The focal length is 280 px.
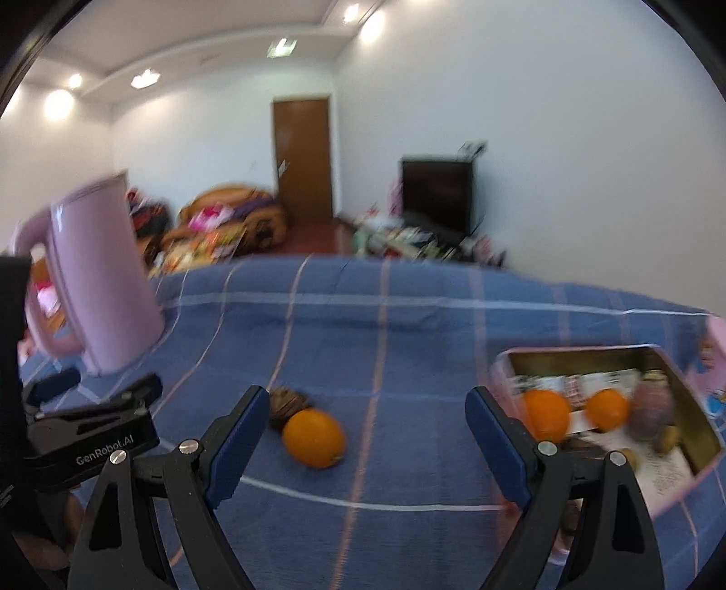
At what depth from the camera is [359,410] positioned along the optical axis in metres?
0.200

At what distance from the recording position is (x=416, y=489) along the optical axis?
5.62 inches

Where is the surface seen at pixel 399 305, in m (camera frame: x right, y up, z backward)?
(0.030, 0.007, -0.251)

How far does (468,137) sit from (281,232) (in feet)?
7.539

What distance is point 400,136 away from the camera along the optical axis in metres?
2.014

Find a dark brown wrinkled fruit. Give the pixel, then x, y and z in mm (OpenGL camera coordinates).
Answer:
[286,404], at (-55, -63, -180)

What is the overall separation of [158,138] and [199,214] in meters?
1.706

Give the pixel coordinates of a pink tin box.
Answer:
[680,376]

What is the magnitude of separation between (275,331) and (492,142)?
151.1cm

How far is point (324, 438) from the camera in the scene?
0.495ft

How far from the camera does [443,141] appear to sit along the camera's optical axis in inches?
61.16

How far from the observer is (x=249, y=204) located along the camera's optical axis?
3038 mm

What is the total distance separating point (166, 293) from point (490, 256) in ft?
4.243

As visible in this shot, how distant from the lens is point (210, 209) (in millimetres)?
2859

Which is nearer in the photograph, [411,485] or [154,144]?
[411,485]

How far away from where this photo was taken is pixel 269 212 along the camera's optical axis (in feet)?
9.522

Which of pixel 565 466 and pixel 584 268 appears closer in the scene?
pixel 565 466

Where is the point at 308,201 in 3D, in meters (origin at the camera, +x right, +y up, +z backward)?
(-0.873, 1.690, -3.948)

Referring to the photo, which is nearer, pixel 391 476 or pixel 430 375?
pixel 391 476
